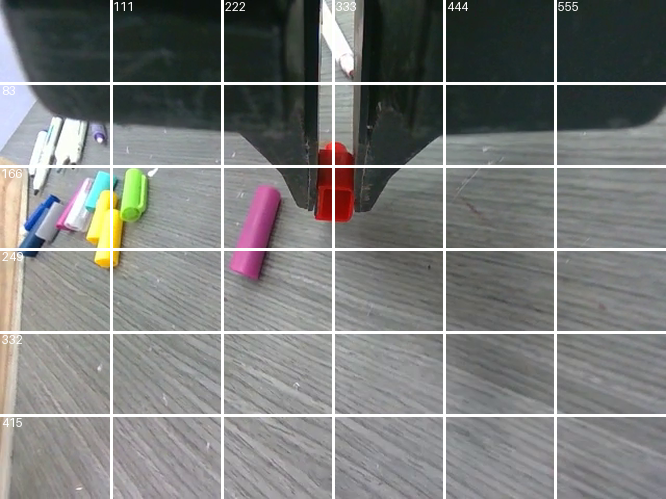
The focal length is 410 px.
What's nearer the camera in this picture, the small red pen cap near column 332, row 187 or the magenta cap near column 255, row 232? small red pen cap
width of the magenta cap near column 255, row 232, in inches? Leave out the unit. 0.5
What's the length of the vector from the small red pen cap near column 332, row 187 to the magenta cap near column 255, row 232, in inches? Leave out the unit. 2.2
